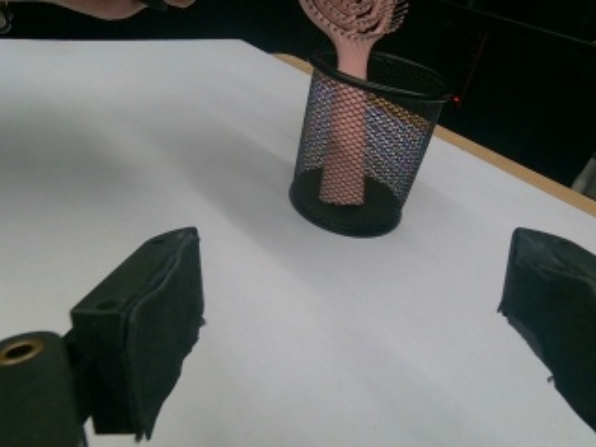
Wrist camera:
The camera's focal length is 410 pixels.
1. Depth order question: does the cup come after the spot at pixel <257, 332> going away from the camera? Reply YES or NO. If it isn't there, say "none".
YES
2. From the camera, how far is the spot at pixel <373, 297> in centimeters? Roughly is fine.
22 cm
